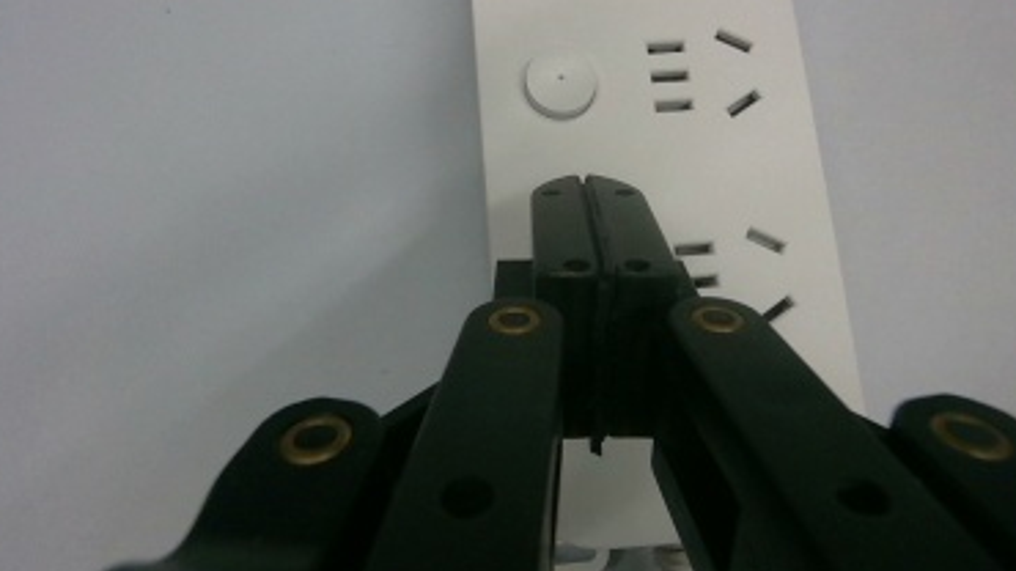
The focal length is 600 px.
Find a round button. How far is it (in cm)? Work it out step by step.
Location: (558, 75)
Edge pixels: (525, 87), (597, 87)
Size in the image = 597 - 525 = 72 px
True size ≈ 1.5 cm
Distance = focal length · true size / size in the image = 600 · 1.5 / 72 = 12.5 cm
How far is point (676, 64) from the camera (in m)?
0.128
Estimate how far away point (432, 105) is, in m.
0.152
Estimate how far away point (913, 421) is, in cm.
6.3
